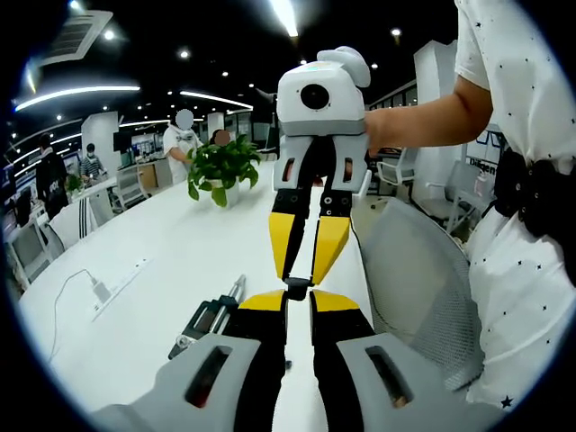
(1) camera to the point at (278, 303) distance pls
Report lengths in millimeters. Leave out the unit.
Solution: 90
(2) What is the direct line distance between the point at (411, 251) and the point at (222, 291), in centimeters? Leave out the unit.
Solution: 39.2
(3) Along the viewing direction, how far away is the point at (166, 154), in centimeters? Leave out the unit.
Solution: 134.4
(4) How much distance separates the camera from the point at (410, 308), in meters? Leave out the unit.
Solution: 0.246
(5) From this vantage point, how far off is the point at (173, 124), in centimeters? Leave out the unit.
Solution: 138.7
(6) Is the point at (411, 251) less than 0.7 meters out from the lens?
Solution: yes
